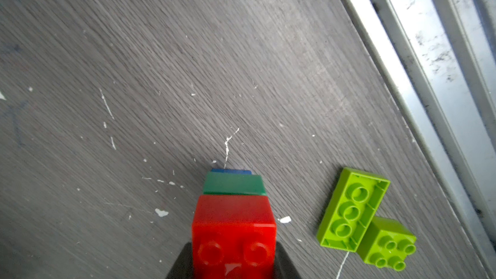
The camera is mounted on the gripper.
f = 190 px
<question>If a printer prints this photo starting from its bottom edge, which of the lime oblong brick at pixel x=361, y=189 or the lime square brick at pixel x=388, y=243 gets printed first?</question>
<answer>the lime square brick</answer>
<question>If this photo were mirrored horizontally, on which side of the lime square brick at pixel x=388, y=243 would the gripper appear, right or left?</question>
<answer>right</answer>
